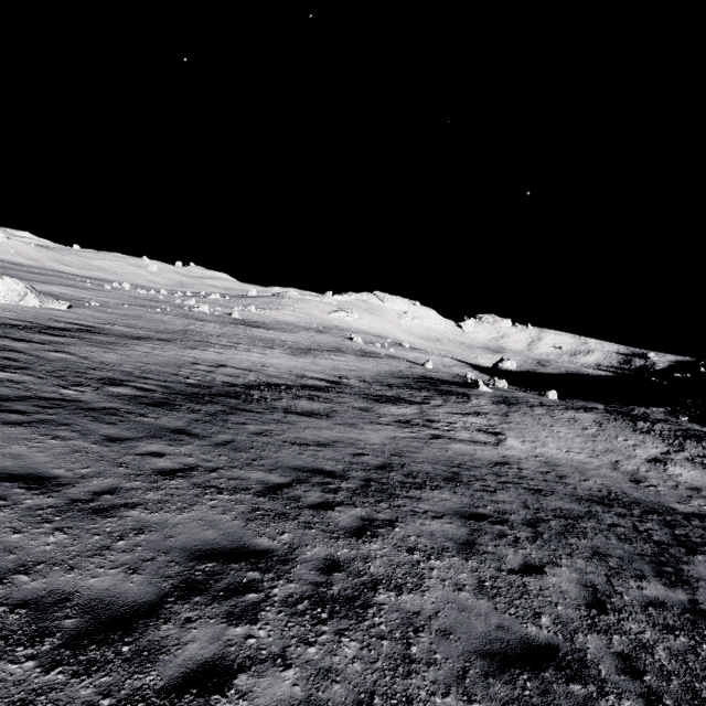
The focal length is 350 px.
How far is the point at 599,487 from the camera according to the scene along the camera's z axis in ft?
45.6

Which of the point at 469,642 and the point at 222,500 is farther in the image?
the point at 222,500

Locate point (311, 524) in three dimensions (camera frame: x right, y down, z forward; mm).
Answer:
(-766, 3176, 6535)

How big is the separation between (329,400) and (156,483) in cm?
1305

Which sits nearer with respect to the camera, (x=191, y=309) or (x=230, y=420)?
(x=230, y=420)

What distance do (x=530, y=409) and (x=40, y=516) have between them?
27459 mm

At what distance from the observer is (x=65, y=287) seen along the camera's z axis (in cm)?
5272

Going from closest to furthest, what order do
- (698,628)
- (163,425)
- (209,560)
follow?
(209,560) → (698,628) → (163,425)

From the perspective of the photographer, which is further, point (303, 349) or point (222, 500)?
point (303, 349)

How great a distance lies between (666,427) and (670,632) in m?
25.5

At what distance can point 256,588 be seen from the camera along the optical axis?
4.61 meters

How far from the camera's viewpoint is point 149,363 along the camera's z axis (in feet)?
63.4

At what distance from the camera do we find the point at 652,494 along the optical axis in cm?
1427

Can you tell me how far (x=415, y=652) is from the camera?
4117mm

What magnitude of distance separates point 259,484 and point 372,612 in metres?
3.92

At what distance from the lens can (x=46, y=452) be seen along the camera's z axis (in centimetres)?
707

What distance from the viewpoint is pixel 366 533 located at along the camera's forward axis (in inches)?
261

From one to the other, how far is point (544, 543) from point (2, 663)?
28.9 feet

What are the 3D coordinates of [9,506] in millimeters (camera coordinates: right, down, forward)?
(-5034, 2255, 5172)

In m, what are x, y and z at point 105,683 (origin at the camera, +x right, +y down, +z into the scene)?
(-2.16, 2.88, 3.07)

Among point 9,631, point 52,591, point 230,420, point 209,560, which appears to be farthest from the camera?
point 230,420

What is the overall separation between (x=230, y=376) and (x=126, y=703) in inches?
707

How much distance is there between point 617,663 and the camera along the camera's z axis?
15.2ft
